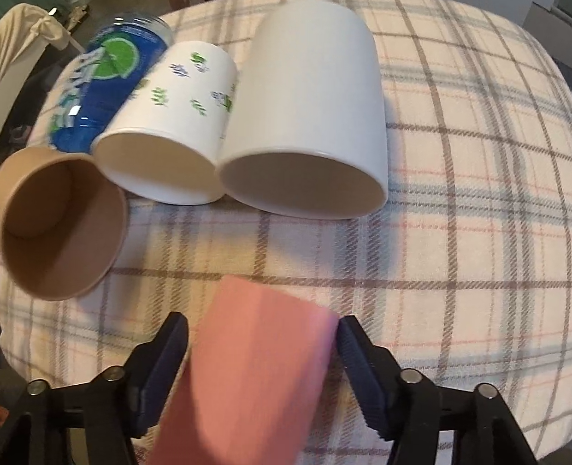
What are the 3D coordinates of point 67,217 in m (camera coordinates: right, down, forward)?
(-0.173, -0.014, 0.177)

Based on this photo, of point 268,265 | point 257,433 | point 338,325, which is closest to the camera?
point 257,433

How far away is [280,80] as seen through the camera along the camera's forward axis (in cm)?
9.4

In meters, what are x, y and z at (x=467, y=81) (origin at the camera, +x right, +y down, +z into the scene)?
(0.133, -0.109, 0.153)

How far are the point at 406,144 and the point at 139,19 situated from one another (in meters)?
0.197

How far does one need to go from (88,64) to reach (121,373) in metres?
0.180

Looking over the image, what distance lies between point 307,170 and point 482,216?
0.361 feet

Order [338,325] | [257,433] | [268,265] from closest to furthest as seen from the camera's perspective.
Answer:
[257,433], [338,325], [268,265]

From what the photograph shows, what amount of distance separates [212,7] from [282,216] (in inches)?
9.08

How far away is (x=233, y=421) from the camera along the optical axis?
3.31 inches

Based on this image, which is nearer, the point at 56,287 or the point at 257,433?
the point at 257,433

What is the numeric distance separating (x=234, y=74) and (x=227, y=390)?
0.159 m

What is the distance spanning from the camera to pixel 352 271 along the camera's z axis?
0.457 feet

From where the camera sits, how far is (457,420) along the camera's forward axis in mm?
62

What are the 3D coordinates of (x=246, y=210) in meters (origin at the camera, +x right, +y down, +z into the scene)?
(-0.022, -0.012, 0.155)

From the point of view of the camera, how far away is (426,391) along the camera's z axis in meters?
0.067

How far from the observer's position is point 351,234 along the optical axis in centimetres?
14.4

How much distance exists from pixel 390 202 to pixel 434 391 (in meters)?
0.100

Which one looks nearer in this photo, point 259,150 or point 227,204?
point 259,150

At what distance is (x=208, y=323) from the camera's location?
0.107 metres

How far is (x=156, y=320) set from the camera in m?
0.149

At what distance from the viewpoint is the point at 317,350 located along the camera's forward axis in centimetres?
10.5

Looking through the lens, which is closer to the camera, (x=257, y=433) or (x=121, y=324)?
(x=257, y=433)
